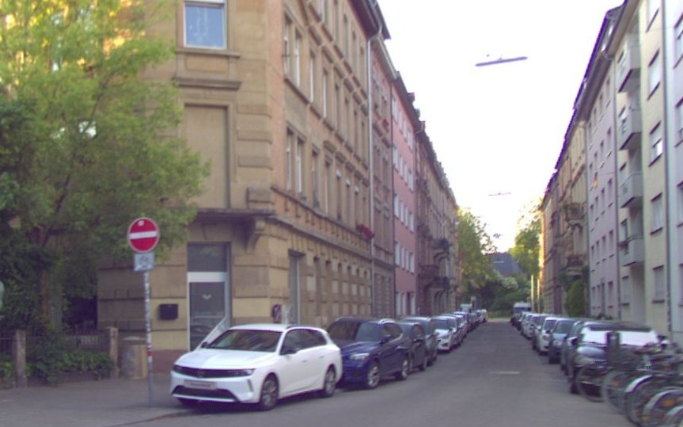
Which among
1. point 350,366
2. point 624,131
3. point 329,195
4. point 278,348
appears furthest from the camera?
point 624,131

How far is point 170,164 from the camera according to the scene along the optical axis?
1629cm

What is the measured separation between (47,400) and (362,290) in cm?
2301

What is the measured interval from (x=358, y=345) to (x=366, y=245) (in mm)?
20301

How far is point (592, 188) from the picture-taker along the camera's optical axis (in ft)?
182

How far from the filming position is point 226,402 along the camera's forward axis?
1265cm

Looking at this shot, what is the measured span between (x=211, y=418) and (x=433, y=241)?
6593 cm

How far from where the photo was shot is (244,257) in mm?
21005

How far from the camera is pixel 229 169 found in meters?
21.2

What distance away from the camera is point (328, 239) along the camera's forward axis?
1121 inches

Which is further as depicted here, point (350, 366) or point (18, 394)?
point (350, 366)

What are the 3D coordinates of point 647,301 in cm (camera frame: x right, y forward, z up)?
(1443, 4035, -420)

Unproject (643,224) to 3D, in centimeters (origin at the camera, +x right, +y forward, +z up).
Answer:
(1348, 3863, -64)

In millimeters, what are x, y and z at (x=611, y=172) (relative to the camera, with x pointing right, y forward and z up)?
(14391, 46347, 2021)

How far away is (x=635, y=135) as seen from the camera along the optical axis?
125 ft

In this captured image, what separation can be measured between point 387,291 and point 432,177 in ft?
119

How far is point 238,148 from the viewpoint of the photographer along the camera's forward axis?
70.1 feet

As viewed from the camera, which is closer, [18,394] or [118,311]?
[18,394]

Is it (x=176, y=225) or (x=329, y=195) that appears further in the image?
(x=329, y=195)

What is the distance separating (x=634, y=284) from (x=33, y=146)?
108 feet

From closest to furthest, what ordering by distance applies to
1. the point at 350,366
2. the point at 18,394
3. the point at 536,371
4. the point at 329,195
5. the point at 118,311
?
1. the point at 18,394
2. the point at 350,366
3. the point at 118,311
4. the point at 536,371
5. the point at 329,195

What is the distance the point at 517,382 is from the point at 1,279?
1217 cm

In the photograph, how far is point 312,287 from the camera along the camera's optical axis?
2631 cm
